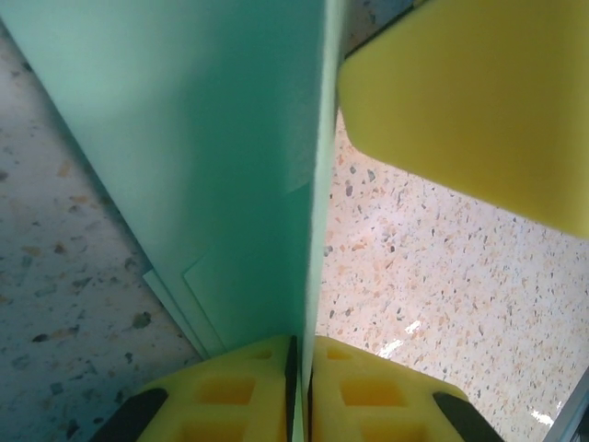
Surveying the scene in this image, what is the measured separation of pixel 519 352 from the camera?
18.0 cm

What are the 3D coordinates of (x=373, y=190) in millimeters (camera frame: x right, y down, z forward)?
(24, -9, 109)

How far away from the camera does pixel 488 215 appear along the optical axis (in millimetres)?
149

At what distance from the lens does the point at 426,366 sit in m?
0.134

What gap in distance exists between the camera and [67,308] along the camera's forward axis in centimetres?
6.6

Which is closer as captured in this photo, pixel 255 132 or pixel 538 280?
pixel 255 132

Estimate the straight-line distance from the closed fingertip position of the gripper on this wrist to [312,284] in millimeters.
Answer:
18

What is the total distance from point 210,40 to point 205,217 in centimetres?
3.8

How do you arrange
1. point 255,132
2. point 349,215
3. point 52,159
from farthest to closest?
1. point 349,215
2. point 255,132
3. point 52,159

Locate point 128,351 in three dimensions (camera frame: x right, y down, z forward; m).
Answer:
(-0.034, 0.027, 0.073)

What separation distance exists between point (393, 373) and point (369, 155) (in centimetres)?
4.1

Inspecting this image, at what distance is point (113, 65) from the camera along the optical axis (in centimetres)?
6.6

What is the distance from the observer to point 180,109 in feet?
0.241

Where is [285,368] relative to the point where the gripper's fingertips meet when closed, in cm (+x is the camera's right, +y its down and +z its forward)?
(-0.3, -0.5, -2.3)

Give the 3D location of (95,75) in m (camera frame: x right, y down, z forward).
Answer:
(-0.036, -0.026, 0.065)

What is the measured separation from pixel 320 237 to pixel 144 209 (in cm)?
4.6

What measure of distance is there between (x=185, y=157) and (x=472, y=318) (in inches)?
5.29

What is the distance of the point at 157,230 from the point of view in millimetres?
74

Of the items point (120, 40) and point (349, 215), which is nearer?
point (120, 40)

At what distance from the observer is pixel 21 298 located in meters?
0.062

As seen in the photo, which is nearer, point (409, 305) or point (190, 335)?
point (190, 335)

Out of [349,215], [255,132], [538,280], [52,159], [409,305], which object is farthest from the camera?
[538,280]

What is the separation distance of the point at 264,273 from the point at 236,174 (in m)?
0.025

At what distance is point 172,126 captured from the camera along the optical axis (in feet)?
0.240

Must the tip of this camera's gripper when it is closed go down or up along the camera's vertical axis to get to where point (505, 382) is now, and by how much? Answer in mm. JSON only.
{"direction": "down", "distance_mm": 45}

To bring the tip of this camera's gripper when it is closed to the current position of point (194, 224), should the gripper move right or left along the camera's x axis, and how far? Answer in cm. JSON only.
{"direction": "left", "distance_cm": 2.3}
